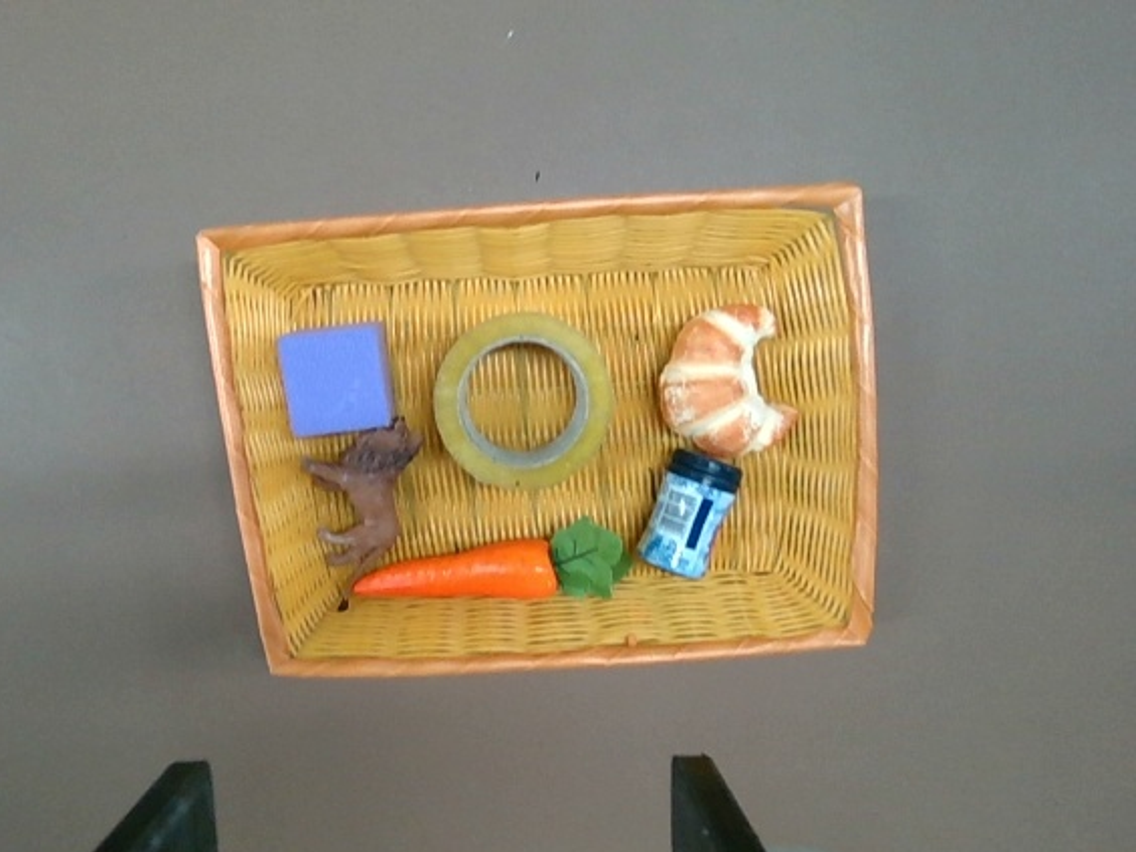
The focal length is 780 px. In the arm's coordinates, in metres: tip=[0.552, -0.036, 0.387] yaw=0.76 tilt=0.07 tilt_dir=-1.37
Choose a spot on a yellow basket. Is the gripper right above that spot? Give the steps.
Yellow basket: at (530, 210)
Where the gripper would land: (493, 487)
Gap right in the image: about 0.024 m
Gap up in the image: about 0.165 m
Image right, in the arm's axes = (cos(yaw), sin(yaw)) = (cos(0.76), sin(0.76)) = (0.725, 0.689)
Image up, in the arm's axes = (-sin(yaw), cos(yaw)) = (-0.689, 0.725)
Move = gap right * image right + gap up * image up = 0.024 * (0.725, 0.689) + 0.165 * (-0.689, 0.725) = (-0.096, 0.136) m
Target = tip + move = (0.552, -0.036) + (-0.096, 0.136) = (0.456, 0.100) m
Distance to move = sqrt((-0.096)^2 + 0.136^2) = 0.166 m
Lined up (within 0.02 m)? 0.166 >= 0.02, so no
